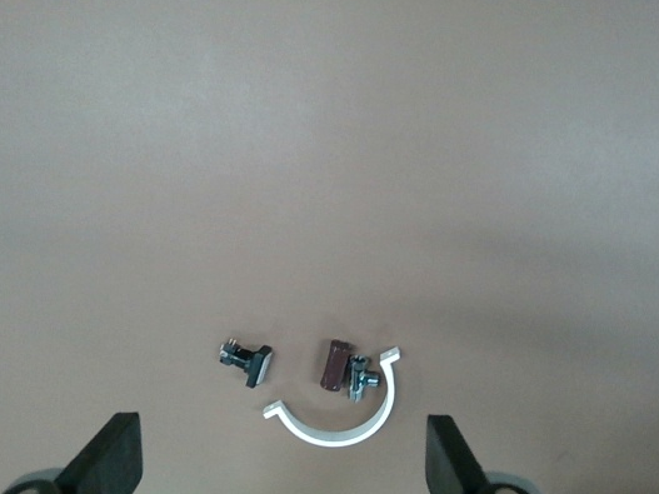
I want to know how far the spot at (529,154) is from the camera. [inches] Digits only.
23.2
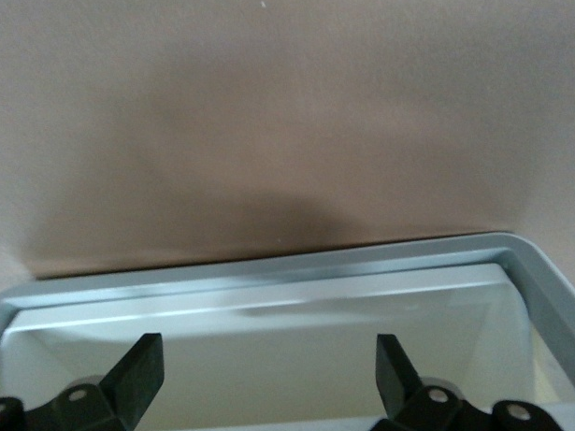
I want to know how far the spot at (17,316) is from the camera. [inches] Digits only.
7.5
